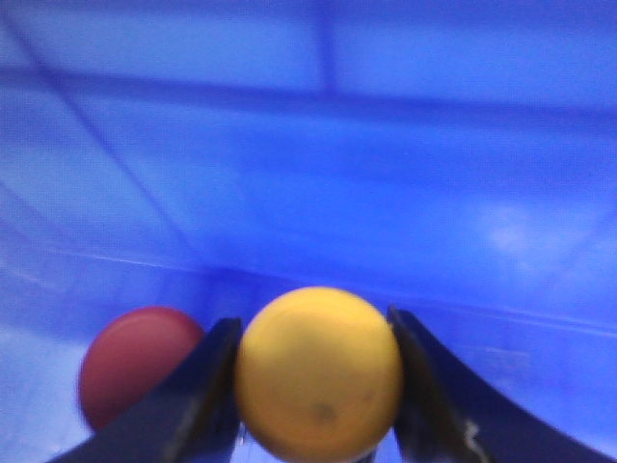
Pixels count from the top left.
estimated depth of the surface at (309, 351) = 3.8 inches.
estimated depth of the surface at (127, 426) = 2.8 inches.
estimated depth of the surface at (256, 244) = 7.4 inches.
